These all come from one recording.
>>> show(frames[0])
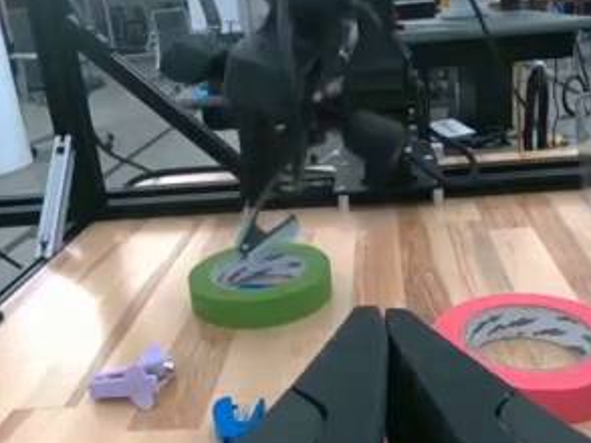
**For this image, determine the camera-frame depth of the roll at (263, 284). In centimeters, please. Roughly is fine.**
53cm

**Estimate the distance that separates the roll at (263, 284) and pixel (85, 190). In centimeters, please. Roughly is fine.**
35cm

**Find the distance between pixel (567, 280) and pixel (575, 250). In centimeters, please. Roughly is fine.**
6cm

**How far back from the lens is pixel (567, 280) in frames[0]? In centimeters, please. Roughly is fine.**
52cm

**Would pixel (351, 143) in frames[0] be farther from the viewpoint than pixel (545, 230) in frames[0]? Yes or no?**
no

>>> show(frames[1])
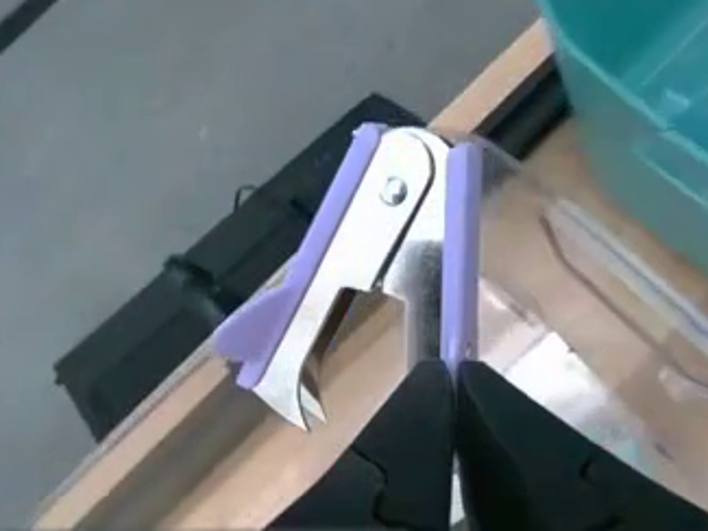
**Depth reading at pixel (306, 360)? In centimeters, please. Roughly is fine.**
13cm

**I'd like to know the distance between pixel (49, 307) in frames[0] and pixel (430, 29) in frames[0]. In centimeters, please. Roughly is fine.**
85cm

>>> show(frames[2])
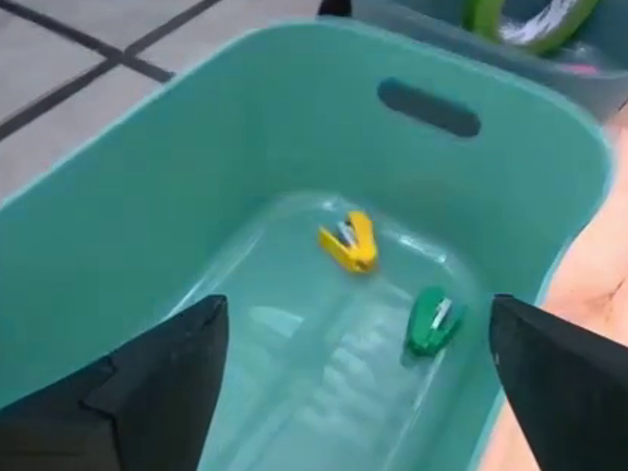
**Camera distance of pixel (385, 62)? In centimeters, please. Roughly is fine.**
25cm

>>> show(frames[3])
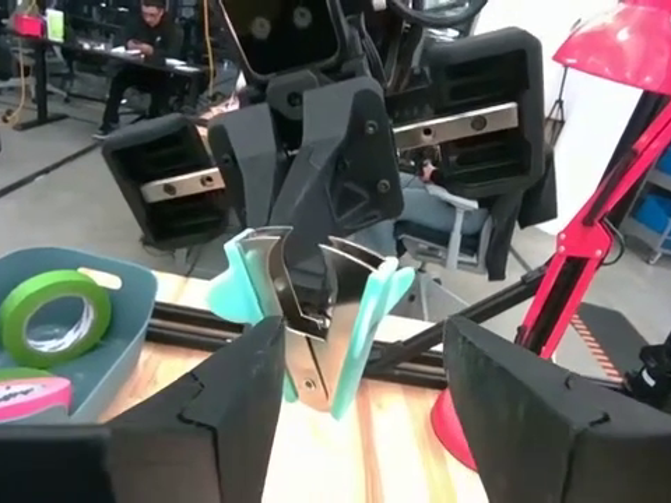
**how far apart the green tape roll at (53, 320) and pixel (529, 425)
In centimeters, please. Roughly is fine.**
63cm

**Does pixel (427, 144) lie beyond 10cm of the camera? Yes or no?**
yes

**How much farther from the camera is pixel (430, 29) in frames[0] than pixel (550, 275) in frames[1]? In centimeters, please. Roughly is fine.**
87cm

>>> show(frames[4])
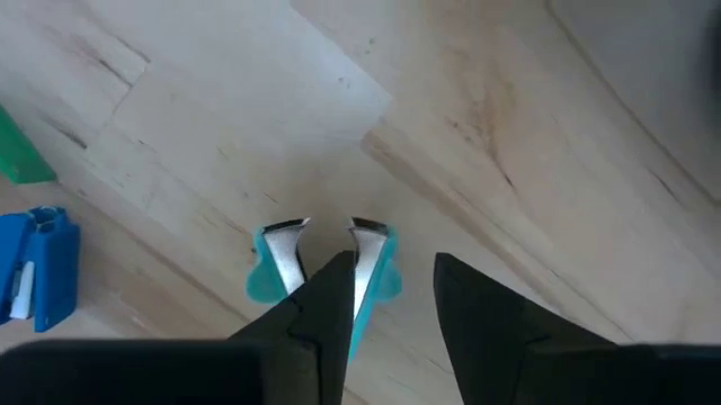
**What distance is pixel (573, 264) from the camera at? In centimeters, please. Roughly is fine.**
14cm

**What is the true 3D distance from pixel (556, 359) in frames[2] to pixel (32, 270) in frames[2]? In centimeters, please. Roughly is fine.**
19cm

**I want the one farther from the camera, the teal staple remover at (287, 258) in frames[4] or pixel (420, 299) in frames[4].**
pixel (420, 299) in frames[4]

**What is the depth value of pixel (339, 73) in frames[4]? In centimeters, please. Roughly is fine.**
12cm

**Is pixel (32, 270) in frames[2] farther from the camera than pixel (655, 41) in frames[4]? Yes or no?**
yes

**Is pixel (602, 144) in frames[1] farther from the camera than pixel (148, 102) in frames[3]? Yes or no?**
no

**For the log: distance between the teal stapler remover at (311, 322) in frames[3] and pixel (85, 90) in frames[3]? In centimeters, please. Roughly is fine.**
499cm

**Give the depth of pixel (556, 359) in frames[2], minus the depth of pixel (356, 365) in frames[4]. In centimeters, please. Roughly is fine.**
-6cm

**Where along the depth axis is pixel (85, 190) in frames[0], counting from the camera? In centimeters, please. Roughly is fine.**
78cm

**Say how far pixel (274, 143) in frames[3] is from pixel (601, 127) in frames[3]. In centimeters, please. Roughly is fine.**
409cm

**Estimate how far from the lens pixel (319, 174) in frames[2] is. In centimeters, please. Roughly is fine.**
32cm

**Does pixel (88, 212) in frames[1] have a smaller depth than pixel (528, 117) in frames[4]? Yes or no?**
no

